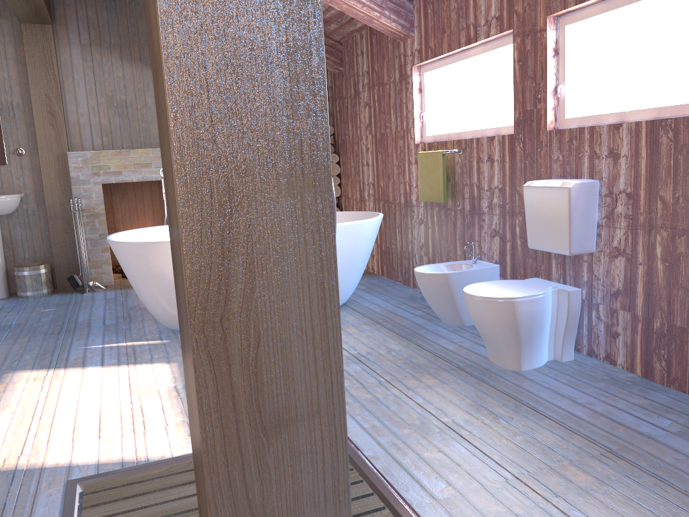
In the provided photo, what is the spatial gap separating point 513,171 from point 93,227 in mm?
4070

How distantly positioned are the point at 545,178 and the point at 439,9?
1585mm

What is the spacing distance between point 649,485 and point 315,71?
1.71 m

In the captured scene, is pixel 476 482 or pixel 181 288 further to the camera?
pixel 476 482

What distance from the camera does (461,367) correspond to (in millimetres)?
3024

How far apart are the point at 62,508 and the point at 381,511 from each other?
1039 mm

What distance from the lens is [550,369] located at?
2.94 m

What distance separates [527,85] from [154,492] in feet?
8.97

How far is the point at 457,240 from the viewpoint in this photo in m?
4.19

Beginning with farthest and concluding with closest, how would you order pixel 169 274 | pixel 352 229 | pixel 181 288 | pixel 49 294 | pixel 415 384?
1. pixel 49 294
2. pixel 352 229
3. pixel 169 274
4. pixel 415 384
5. pixel 181 288

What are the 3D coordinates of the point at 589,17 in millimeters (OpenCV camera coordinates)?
(1198, -1178, 2914)

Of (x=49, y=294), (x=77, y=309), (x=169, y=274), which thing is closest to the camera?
(x=169, y=274)

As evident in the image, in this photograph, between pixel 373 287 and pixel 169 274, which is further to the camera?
pixel 373 287

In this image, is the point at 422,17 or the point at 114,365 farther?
the point at 422,17

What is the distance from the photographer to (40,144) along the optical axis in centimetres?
558

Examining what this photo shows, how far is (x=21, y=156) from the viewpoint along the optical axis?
221 inches

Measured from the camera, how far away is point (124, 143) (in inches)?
233

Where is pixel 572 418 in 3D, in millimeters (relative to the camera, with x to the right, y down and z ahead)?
(912, 640, 2388)

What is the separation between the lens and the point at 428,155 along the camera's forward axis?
168 inches

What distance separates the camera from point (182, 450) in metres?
2.31

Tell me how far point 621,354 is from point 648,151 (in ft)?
3.18

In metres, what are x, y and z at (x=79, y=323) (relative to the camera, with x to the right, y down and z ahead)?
(-1.96, 0.48, 4.40)

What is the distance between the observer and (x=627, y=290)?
2798 millimetres
